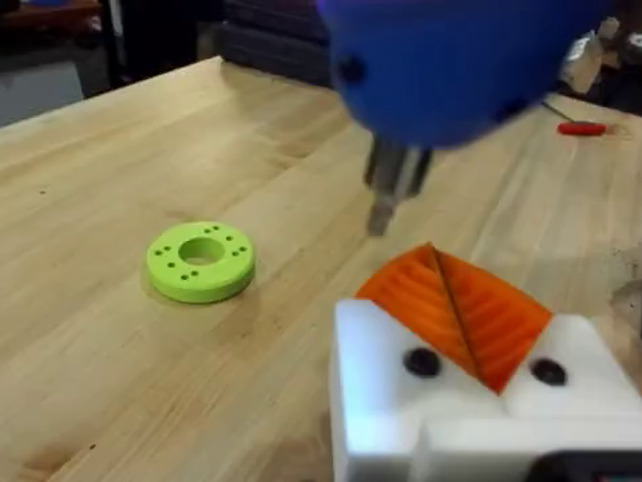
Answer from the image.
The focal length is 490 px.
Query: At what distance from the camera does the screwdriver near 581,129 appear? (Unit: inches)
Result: Approximately 29.2 inches
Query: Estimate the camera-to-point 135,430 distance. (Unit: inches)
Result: Approximately 11.7 inches
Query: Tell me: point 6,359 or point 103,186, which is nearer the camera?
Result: Point 6,359
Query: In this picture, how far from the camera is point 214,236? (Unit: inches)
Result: Approximately 16.8 inches
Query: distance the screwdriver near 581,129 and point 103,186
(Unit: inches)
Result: Approximately 26.4 inches
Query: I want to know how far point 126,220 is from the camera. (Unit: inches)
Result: Approximately 18.2 inches
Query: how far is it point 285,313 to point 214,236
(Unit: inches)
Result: Approximately 3.8 inches
